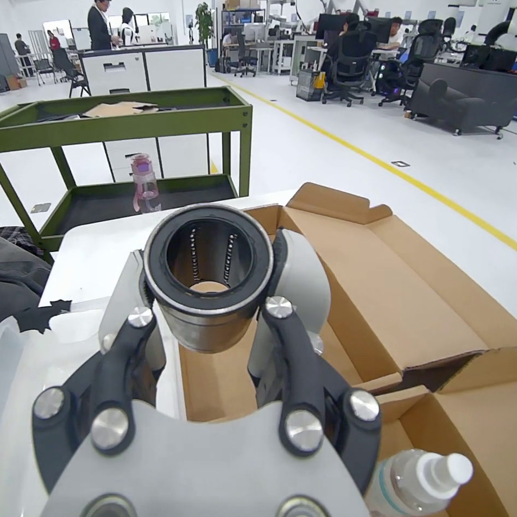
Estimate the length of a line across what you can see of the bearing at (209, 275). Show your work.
Real span ≈ 5.0 cm
Edges: (158, 301), (271, 245)
Span in pixels = √((271 - 158)² + (301 - 245)²) = 126 px
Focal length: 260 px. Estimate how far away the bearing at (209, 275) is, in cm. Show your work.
Distance from the camera = focal length · real span / span in pixels = 260 · 5.0 / 126 = 10.3 cm
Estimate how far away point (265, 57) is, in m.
5.27
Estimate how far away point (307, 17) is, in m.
4.88
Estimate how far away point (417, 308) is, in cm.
33.5
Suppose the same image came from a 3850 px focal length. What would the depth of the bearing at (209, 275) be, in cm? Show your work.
Distance from the camera = focal length · real span / span in pixels = 3850 · 5.0 / 126 = 152.8 cm
